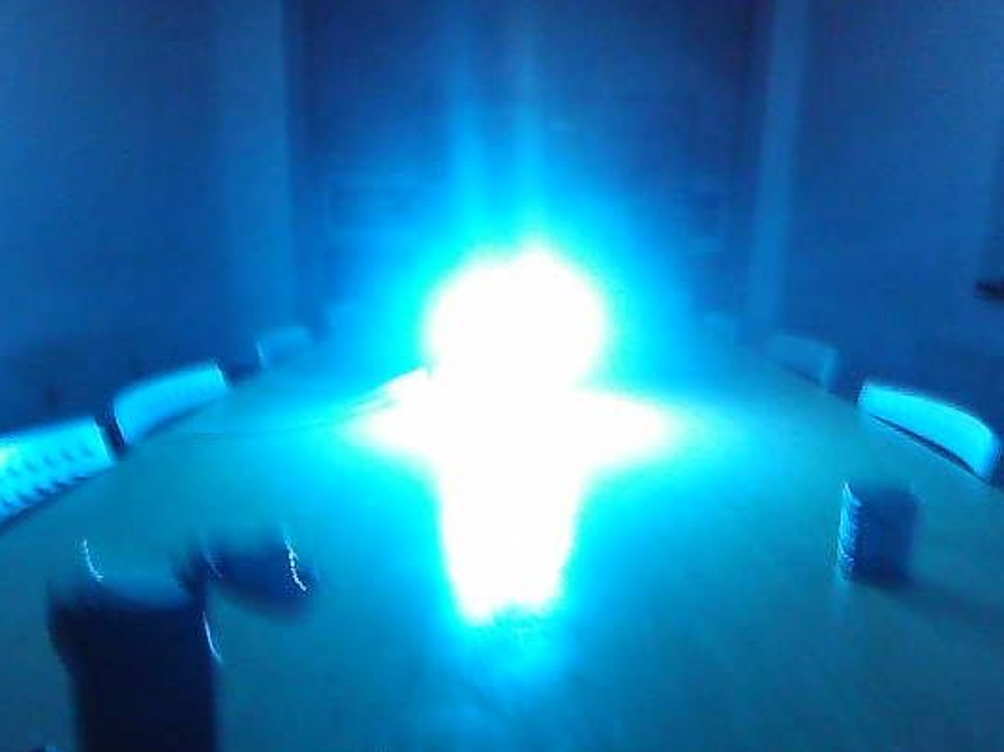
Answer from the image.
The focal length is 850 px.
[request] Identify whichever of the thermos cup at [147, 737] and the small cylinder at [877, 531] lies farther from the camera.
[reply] Of the pair the thermos cup at [147, 737] and the small cylinder at [877, 531], the one farther out is the small cylinder.
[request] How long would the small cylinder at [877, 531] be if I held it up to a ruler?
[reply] The actual length of the small cylinder at [877, 531] is close to 10.3cm.
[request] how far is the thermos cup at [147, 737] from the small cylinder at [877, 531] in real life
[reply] distance from the small cylinder at [877, 531] to the thermos cup at [147, 737] is roughly 75.1cm
